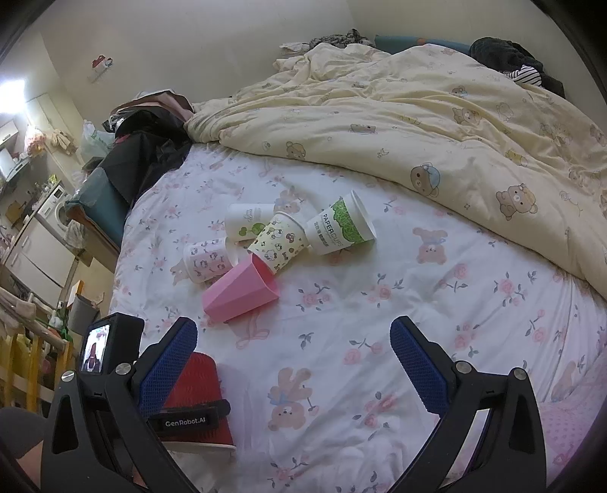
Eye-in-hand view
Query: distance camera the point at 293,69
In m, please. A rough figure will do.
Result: It's roughly 0.95 metres from the lens.
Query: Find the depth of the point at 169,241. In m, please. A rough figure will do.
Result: The camera is 0.48 metres from the point at 169,241.
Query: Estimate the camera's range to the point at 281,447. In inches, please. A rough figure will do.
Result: The point at 281,447 sits about 7 inches away.
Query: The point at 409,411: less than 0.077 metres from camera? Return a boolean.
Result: False
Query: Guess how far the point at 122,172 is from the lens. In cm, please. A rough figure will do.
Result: About 61 centimetres.
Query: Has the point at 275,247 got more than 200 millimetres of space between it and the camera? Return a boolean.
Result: True
